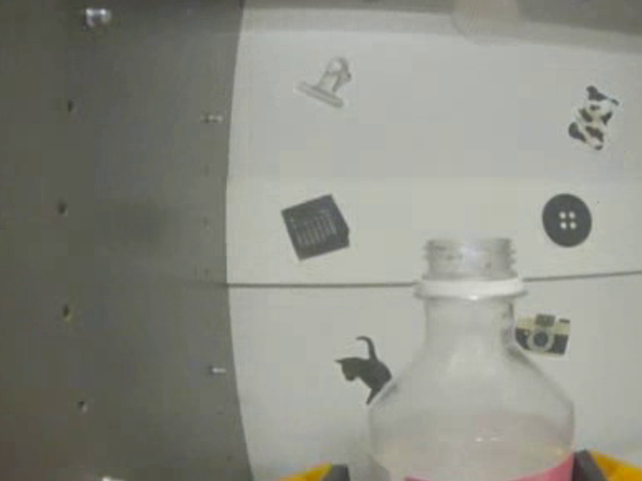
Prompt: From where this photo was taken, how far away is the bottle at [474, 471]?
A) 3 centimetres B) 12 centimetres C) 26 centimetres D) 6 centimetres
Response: B

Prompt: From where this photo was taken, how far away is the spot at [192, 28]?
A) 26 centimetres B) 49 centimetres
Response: A

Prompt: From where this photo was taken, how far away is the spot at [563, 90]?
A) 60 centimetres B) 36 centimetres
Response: B

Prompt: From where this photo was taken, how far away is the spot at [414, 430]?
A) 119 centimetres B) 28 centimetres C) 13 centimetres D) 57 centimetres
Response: C

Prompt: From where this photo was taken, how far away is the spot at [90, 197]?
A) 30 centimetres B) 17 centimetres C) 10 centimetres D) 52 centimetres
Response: B

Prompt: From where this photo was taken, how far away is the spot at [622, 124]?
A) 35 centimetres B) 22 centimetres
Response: A

